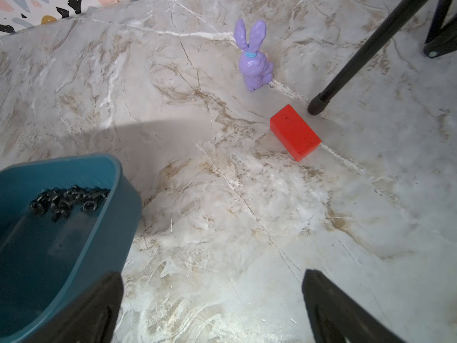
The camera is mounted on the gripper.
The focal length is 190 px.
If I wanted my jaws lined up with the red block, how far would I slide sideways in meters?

0.092m to the right

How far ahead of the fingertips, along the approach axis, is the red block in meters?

0.154m

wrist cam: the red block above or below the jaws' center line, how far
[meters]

0.024m up

